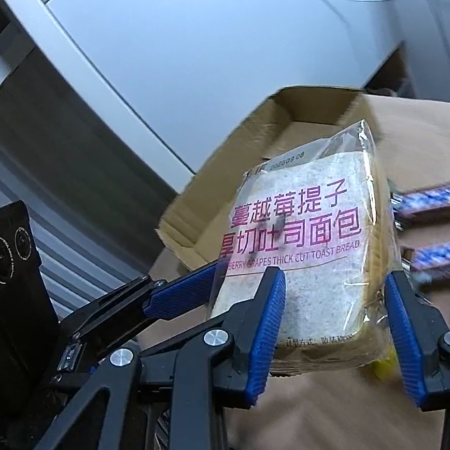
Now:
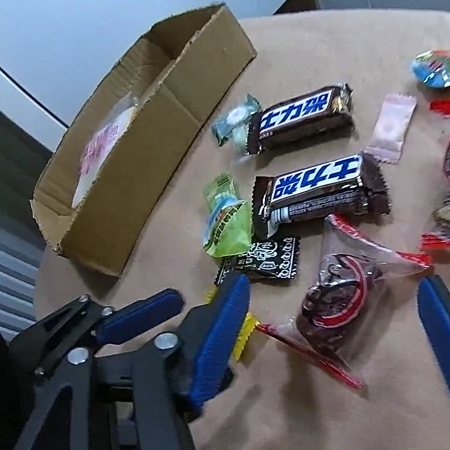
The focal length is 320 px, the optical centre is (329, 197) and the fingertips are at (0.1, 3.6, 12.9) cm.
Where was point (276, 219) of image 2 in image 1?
[418, 279]
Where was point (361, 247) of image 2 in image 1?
out of view
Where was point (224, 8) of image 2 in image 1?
[363, 98]
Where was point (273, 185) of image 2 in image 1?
[414, 254]
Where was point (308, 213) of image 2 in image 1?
[443, 278]
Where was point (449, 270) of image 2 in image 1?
out of view
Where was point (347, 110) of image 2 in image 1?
out of view
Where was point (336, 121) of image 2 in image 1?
out of view
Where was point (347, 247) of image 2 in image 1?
out of view
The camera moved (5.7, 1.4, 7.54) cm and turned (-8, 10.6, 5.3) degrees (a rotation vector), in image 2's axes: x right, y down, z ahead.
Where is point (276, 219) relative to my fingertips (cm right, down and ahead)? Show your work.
Same point in image 1: (418, 279)
Lens distortion: too large to triangulate
Depth by eye ~ 17.5 cm
Right of the camera = (x - centre x) * depth / focal length = (276 - 329) * 17.5 / 320 = -2.9 cm
Down from the camera = (y - centre y) * depth / focal length = (219 - 197) * 17.5 / 320 = 1.2 cm
From the fingertips = (right, down, depth) - fingertips = (-2.9, 1.2, 17.5) - (0.1, 3.6, 12.9) = (-3.0, -2.4, 4.6) cm
Would closing now pinch that exact spot? no
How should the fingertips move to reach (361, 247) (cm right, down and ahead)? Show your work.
Same point in image 1: out of view, so can't triangulate
Depth by eye ~ 14.5 cm
Right of the camera = (x - centre x) * depth / focal length = (361 - 329) * 14.5 / 320 = 1.4 cm
Down from the camera = (y - centre y) * depth / focal length = (247 - 197) * 14.5 / 320 = 2.3 cm
From the fingertips = (right, down, depth) - fingertips = (1.4, 2.3, 14.5) - (0.1, 3.6, 12.9) = (1.3, -1.3, 1.6) cm
Would closing now pinch that exact spot? no
